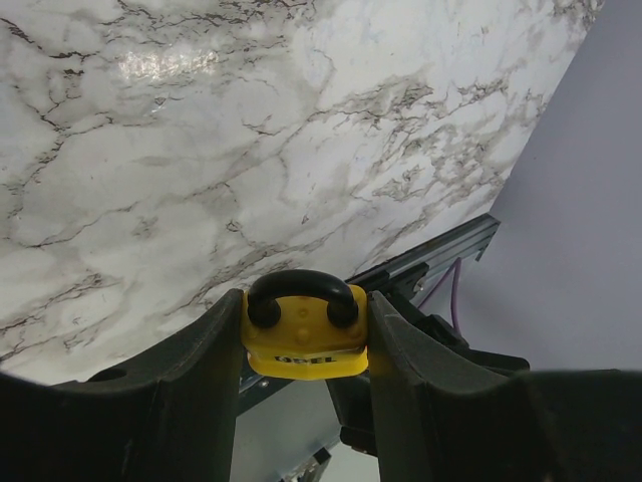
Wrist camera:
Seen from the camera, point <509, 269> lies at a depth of 0.695 m.
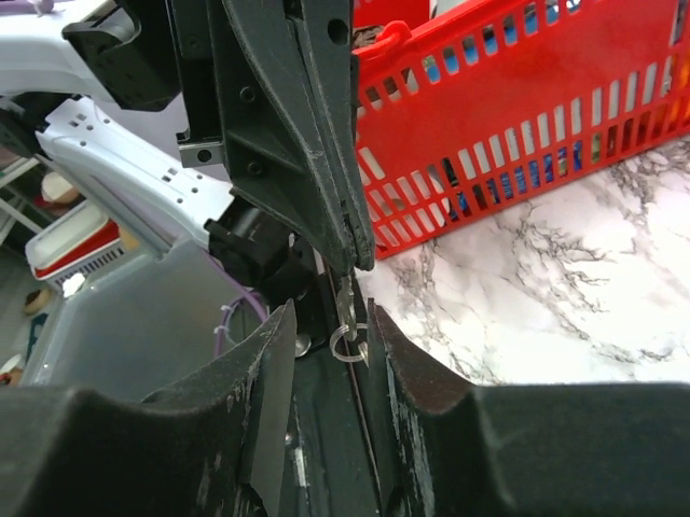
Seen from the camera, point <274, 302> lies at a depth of 0.507 m.
